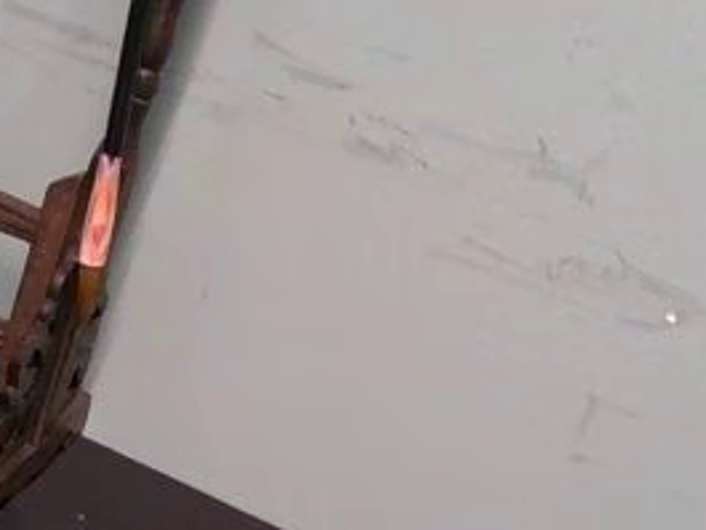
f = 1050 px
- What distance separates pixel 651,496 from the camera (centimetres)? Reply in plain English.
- It's 39.2 cm away.
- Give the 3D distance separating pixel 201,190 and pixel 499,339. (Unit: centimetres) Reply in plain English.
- Around 12.5 cm.
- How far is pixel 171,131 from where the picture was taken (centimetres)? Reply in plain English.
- About 40.1 cm.
